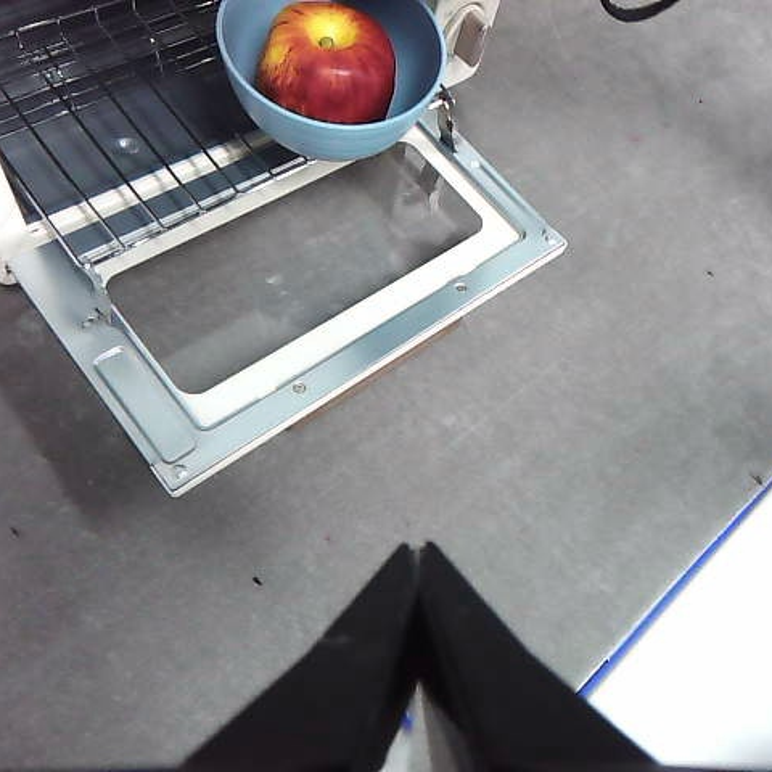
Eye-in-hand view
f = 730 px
(1) Should a helper move the blue bowl at column 344, row 140 left or right, as seen here, to put it in line with the gripper?
Solution: Right
(2) For lining up with the apple, which lateral direction is correct for the gripper?
Solution: Left
(3) do the fingertips undershoot the blue bowl at column 344, row 140 when the gripper goes 50 centimetres forward? Answer yes or no.
Solution: No
